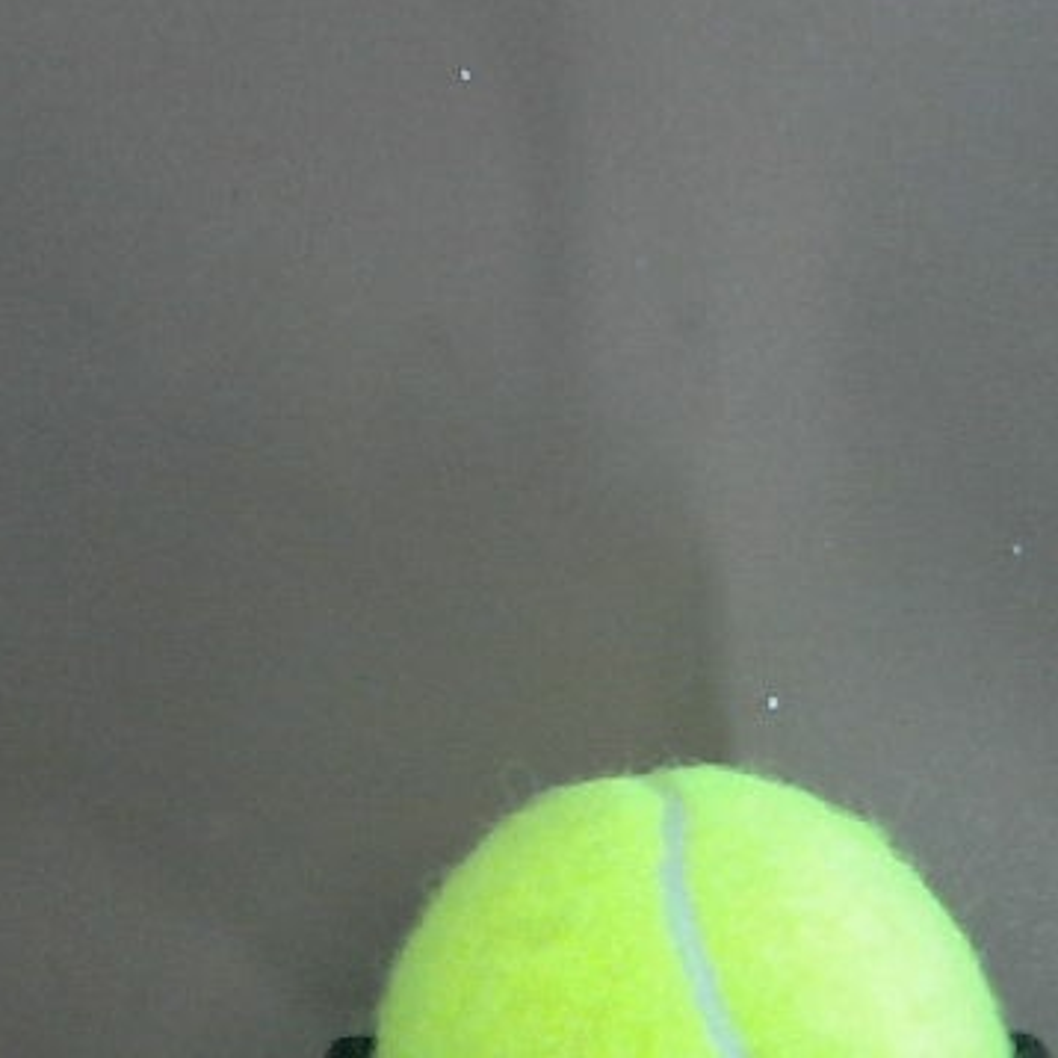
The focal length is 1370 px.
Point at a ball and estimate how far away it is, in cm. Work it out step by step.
Position in the image: (678, 911)
Edge pixels: (424, 911), (947, 911)
Size in the image = 947 − 424 = 523 px
Real size ≈ 5.9 cm
Distance = focal length × real size ÷ size in the image = 1370 × 5.9 ÷ 523 = 15.5 cm
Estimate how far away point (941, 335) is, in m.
0.218
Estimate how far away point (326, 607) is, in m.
0.210
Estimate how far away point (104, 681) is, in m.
0.207
